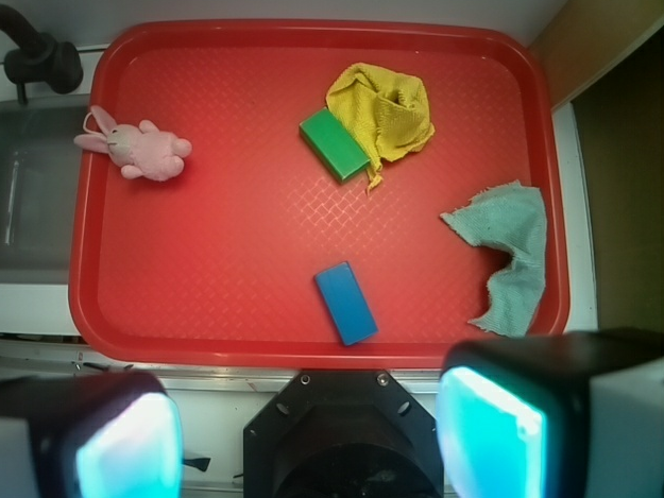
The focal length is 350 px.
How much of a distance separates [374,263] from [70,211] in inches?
10.83

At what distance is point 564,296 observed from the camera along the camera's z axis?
0.285m

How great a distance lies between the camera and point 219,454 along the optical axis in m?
0.272

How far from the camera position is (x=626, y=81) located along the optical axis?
0.874ft

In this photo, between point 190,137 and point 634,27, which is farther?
point 190,137

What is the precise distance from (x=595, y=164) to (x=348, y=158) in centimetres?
22.2

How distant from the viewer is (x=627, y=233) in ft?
0.917

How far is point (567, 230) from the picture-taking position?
0.310 metres

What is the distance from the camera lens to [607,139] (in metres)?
0.293

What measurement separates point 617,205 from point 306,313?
277 mm

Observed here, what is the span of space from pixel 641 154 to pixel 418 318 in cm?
21.8

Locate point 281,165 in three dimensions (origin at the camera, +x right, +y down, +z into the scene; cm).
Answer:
(-4.3, -7.2, 30.0)

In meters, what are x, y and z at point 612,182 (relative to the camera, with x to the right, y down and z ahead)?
(0.239, -0.057, 0.291)

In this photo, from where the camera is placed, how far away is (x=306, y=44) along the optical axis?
1.016 feet

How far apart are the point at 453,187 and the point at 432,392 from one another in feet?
0.569

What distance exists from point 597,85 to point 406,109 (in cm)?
18.9

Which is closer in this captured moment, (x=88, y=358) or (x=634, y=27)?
(x=634, y=27)

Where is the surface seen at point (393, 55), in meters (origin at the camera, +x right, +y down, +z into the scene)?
(0.057, -0.176, 0.317)

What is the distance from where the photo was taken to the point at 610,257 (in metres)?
0.296

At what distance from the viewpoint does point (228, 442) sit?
0.898 ft
